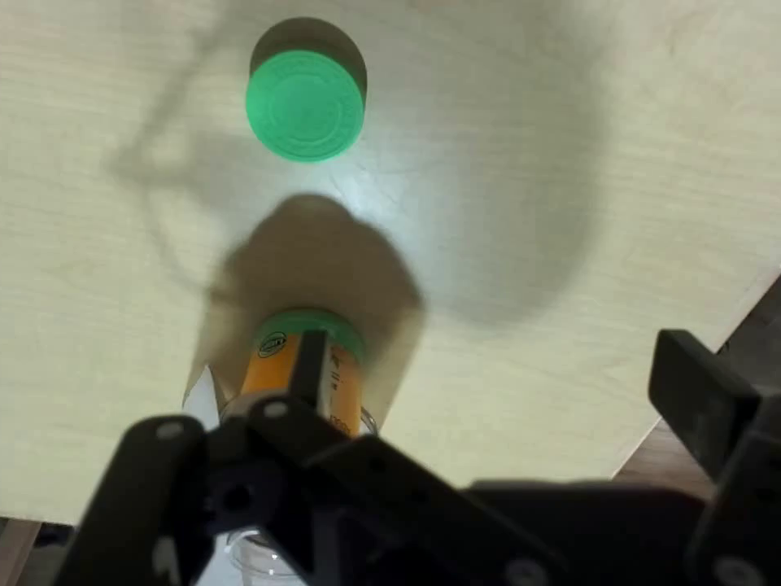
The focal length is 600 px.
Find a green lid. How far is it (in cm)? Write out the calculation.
Location: (304, 100)
Endpoints: (246, 105), (363, 105)
Size in pixels = 363 - 246 = 117 px
Actual size ~ 6.7 cm
Distance from the camera = focal length * actual size / size in pixels = 600 * 6.7 / 117 = 34.4 cm
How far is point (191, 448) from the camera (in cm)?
10.2
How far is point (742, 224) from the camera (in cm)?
41.1
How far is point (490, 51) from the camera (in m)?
0.34
